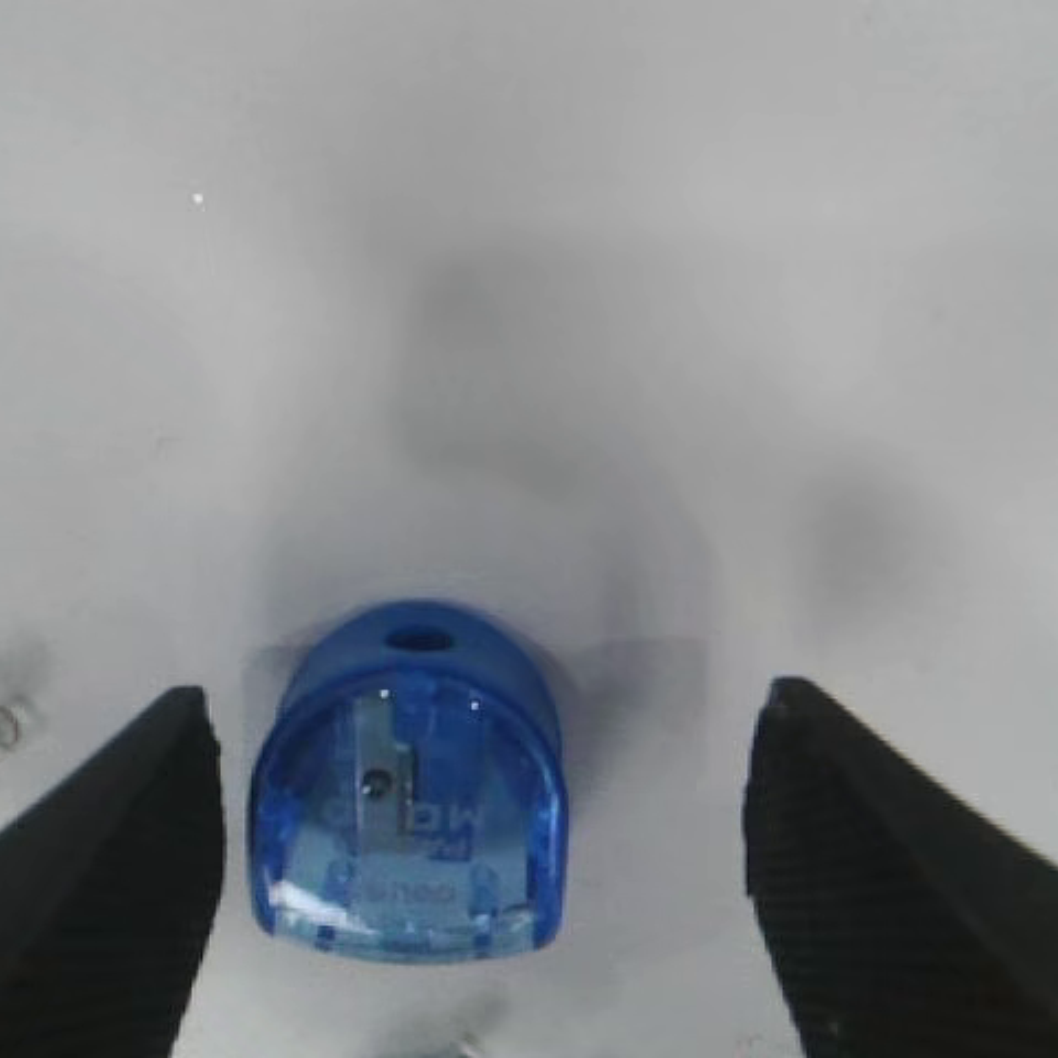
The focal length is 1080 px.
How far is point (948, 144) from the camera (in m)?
0.119
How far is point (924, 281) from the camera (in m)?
0.123
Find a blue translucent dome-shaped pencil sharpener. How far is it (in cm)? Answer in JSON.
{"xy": [408, 803], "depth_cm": 12.0}
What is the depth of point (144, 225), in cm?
12.1
